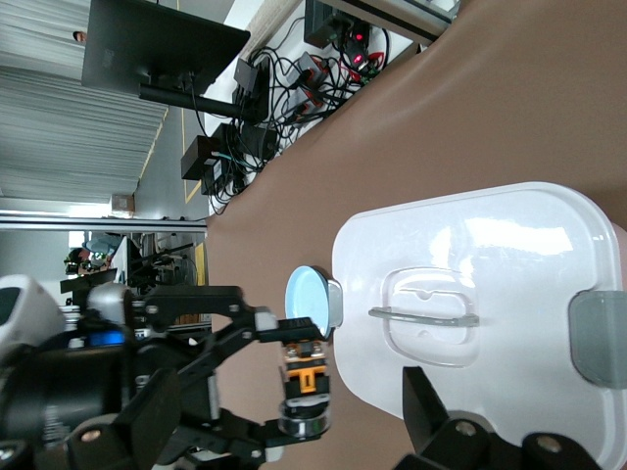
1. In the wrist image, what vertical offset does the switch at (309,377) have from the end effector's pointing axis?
39 mm down
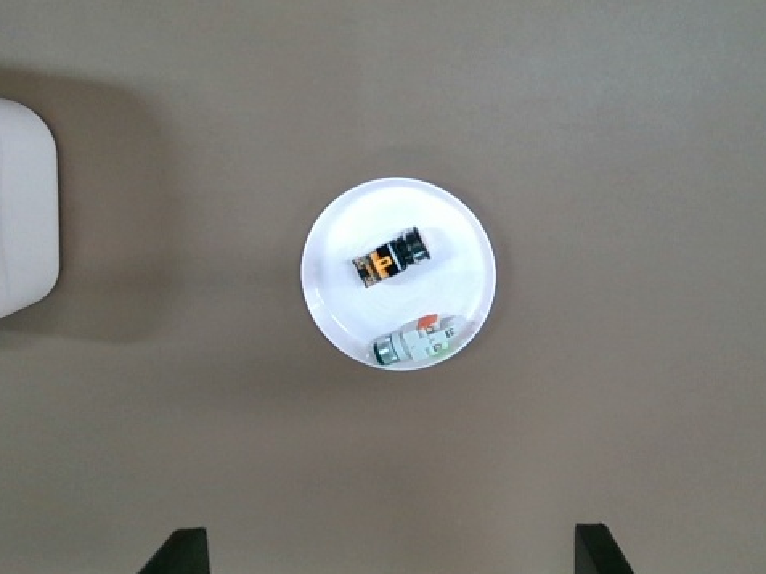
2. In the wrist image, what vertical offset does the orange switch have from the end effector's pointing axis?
60 mm up
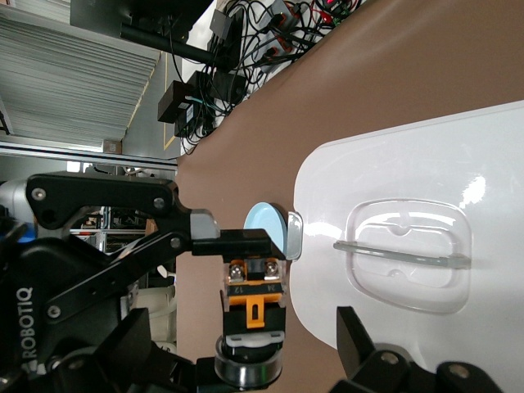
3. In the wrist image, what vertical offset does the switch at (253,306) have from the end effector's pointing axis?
7 mm up
